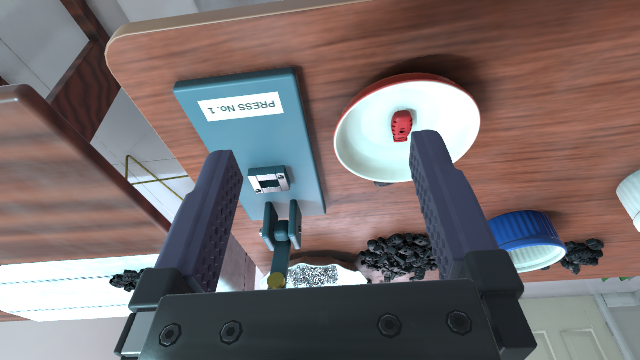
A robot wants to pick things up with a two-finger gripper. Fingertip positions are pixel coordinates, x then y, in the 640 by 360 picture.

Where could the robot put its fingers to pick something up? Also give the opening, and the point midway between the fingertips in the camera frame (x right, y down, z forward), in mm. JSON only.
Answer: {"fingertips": [[238, 185], [304, 168]], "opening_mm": 70, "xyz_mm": [-47, -3, 307]}

